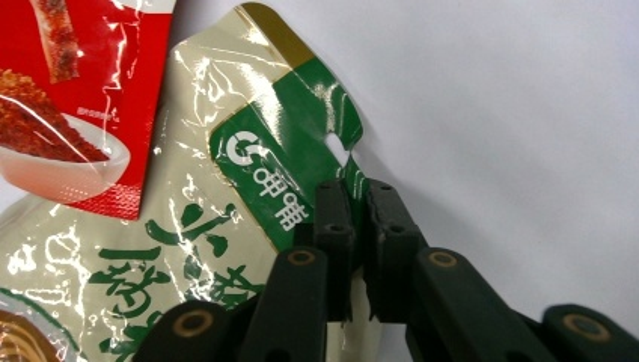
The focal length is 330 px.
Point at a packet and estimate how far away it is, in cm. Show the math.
Pixel: (256, 101)
Endpoints: (40, 330), (327, 69)
Size in the image = √((327 − 40)² + (330 − 69)²) = 388 px
True size ≈ 11.7 cm
Depth = focal length × true size / size in the image = 330 × 11.7 / 388 = 10.0 cm
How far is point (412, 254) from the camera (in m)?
0.07
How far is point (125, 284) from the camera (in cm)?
10.3
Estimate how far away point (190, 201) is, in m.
0.11
